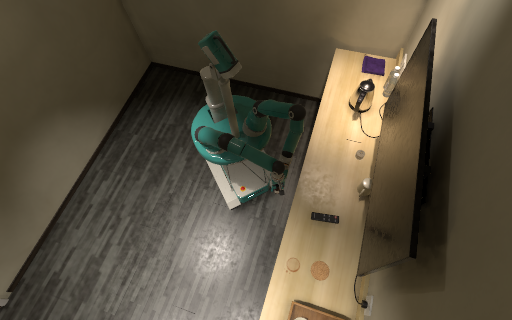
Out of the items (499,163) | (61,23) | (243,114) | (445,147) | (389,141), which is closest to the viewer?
(499,163)

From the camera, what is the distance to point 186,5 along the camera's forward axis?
2455 millimetres

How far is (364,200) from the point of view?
5.692ft

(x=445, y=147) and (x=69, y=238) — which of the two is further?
(x=69, y=238)

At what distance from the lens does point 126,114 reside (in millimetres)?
3062

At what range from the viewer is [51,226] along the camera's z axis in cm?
253.5

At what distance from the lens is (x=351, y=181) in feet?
5.88

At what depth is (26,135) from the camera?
2.12 meters

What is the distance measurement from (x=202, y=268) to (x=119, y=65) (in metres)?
2.06

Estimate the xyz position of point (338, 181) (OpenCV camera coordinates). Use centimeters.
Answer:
(50.9, 13.3, 179.8)

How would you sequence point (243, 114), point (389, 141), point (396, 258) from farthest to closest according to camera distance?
point (243, 114)
point (389, 141)
point (396, 258)

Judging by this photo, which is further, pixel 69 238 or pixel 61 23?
pixel 69 238

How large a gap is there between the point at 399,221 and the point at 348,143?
3.409ft

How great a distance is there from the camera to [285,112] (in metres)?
1.57

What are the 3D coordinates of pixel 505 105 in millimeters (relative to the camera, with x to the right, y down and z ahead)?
(629, -137, 735)

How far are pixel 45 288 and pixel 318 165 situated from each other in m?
2.36

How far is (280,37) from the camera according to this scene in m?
2.44

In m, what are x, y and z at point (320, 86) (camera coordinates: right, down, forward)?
(0.618, -0.704, 2.795)

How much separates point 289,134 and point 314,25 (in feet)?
3.66

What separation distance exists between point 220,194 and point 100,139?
4.354 feet

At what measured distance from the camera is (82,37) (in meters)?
2.36

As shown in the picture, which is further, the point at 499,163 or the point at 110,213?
the point at 110,213

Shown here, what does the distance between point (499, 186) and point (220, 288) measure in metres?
2.02
